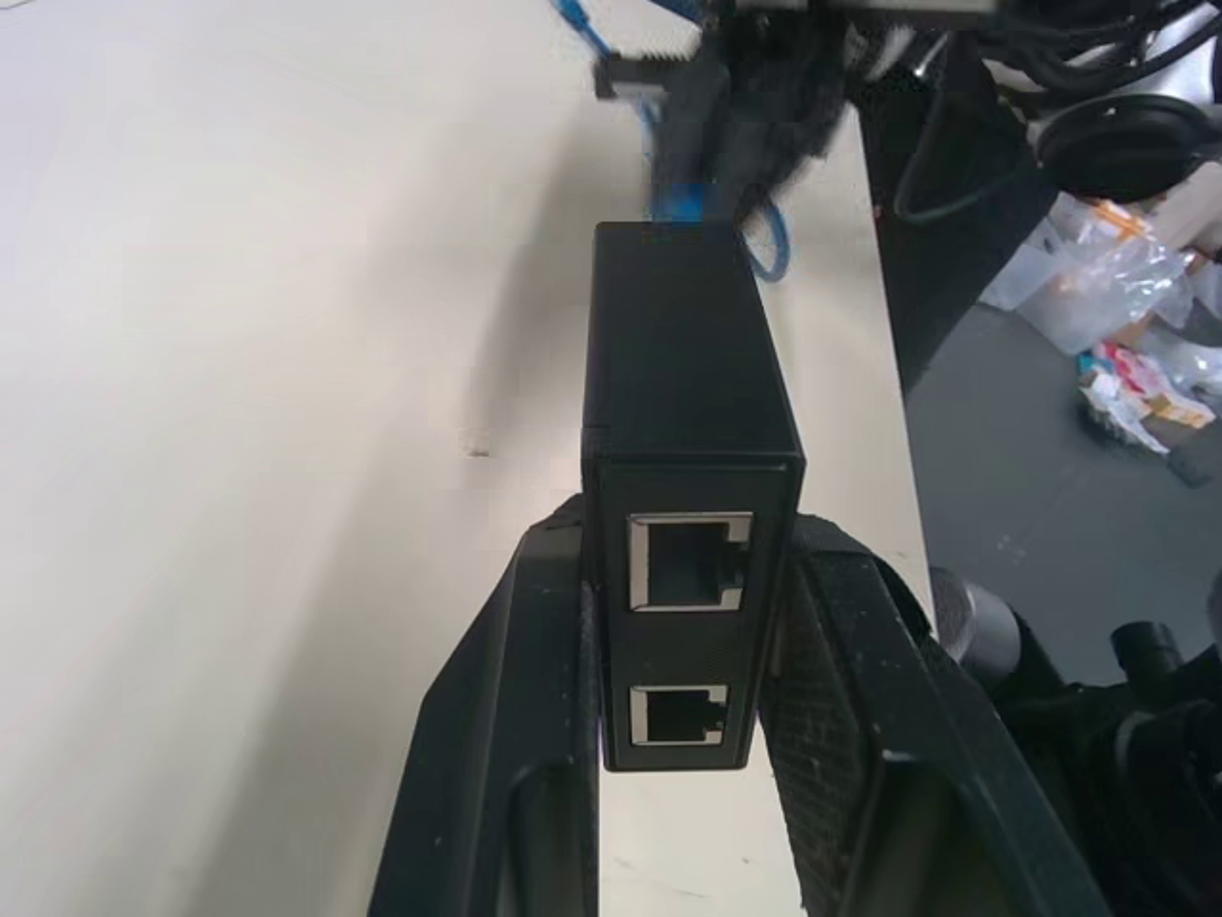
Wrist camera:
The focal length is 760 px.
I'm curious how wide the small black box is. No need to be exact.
2 cm
